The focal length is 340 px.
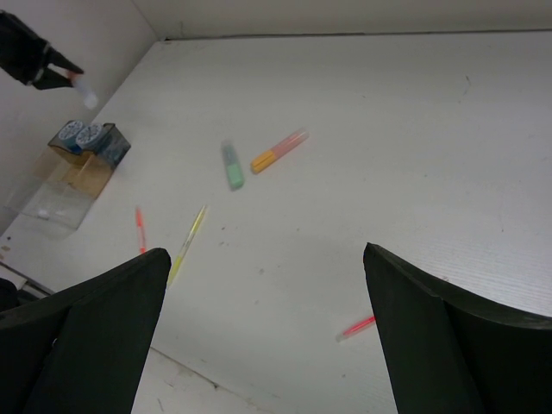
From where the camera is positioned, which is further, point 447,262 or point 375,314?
point 447,262

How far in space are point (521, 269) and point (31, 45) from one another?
2.426 feet

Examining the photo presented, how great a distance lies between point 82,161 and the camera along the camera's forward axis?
72.5 cm

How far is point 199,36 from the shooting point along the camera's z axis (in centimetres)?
93.4

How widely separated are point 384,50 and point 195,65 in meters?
0.46

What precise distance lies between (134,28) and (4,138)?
1.506 ft

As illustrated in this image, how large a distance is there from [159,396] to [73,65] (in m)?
0.54

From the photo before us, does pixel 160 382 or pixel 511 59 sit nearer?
pixel 160 382

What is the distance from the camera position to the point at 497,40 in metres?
0.58

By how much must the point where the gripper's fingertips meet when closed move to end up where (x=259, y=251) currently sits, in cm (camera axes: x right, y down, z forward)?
(-2.3, 4.4, 36.8)

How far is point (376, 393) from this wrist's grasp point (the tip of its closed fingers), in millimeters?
316

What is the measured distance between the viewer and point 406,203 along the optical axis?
1.577ft

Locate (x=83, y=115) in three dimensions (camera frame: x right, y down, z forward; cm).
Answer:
(-50.4, -24.5, 87.6)

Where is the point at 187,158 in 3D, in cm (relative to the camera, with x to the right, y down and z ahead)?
(-17.9, -10.2, 67.6)

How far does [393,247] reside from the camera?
1.494ft

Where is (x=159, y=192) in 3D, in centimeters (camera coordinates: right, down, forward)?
(-22.7, -3.2, 65.1)

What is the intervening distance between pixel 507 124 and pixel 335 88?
0.29 m

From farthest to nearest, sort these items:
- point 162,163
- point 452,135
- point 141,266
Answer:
point 162,163
point 452,135
point 141,266

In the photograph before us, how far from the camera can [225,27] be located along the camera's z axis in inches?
34.30

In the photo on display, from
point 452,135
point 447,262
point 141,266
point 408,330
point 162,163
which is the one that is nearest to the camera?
point 408,330

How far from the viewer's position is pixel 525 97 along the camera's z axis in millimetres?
508

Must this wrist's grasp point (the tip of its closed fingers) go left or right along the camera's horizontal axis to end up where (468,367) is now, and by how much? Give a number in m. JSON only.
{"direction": "right", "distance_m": 0.040}

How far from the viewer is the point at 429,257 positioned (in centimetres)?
43.4

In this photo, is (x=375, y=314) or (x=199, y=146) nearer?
(x=375, y=314)

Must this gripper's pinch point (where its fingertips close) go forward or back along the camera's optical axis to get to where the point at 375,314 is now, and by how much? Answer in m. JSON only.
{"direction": "back", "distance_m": 0.018}

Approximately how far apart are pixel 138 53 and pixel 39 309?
1.07 m

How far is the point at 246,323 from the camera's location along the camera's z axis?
0.47 meters
